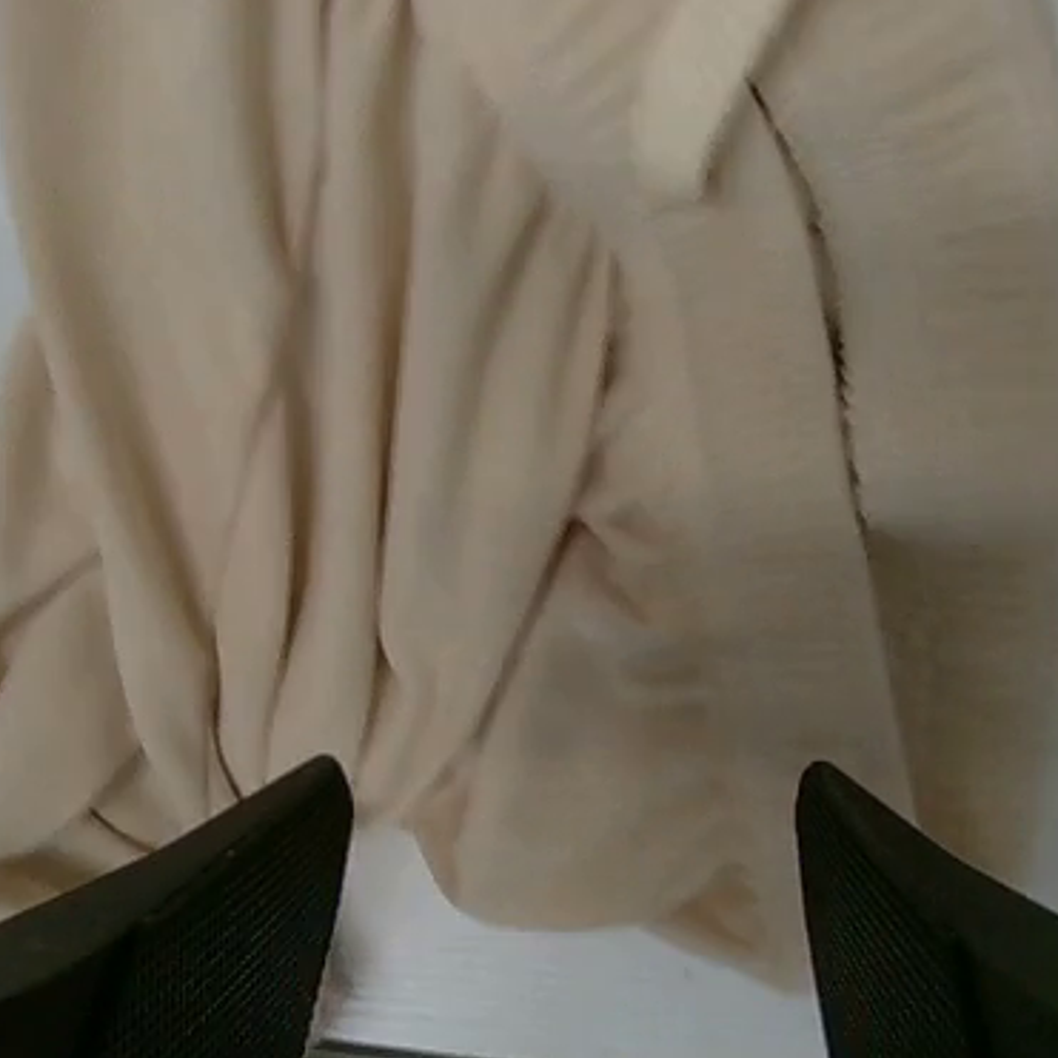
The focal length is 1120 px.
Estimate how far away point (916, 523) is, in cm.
18.7
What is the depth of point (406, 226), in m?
0.184
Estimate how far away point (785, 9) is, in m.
0.153
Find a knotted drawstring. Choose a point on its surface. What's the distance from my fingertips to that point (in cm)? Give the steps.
Where the fingertips would meet: pixel (569, 777), depth ≈ 14.9 cm
Knotted drawstring: pixel (720, 35), depth ≈ 15.6 cm
Ahead = object depth − fingertip depth = 15.6 − 14.9 = 0.7 cm
Right of the fingertips ≈ 2.1 cm
Down from the fingertips ≈ -10.3 cm
Total distance = √(ahead² + right² + down²) = √(0.7² + 2.1² + (-10.3)²) = 10.5 cm
